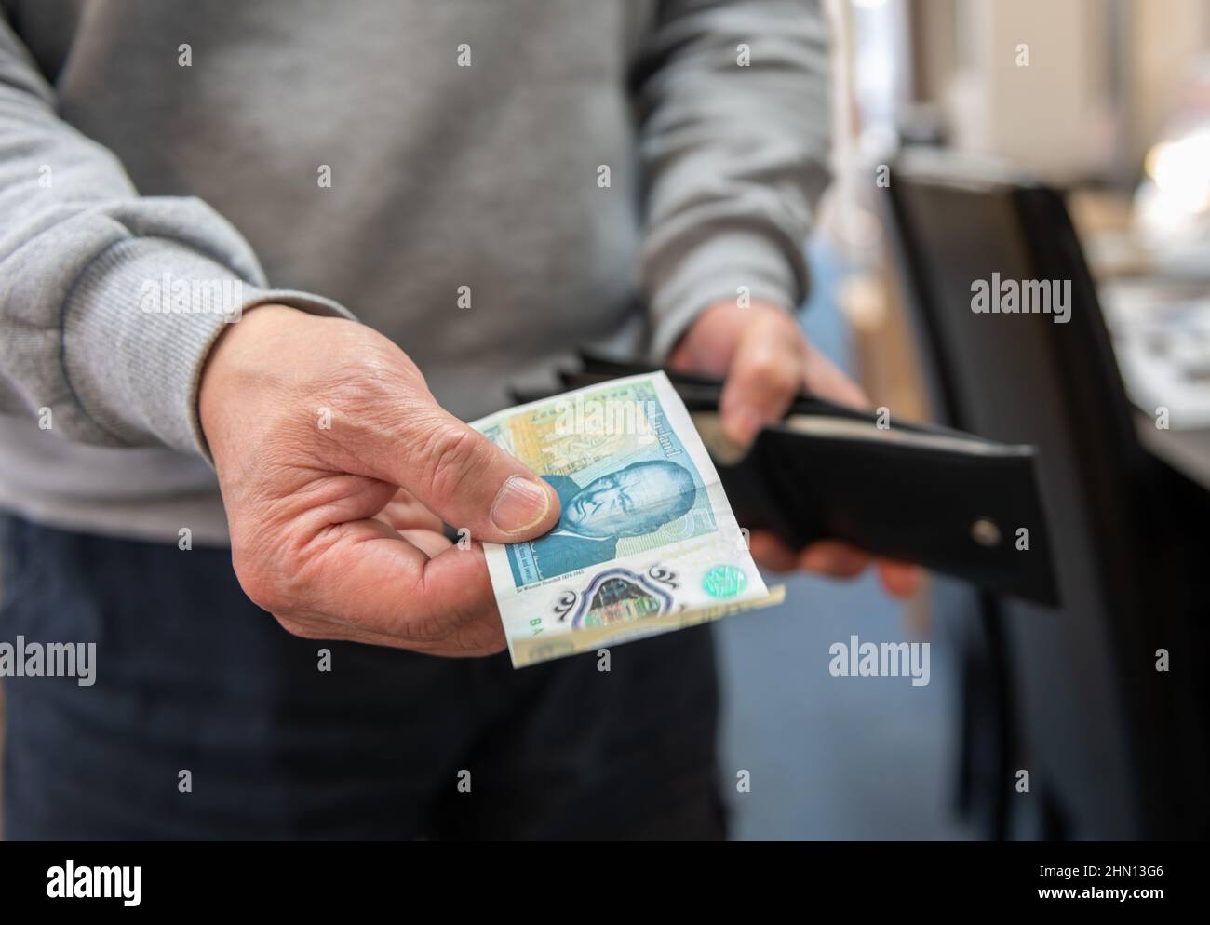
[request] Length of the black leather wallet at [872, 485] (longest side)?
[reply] 18.0 centimeters
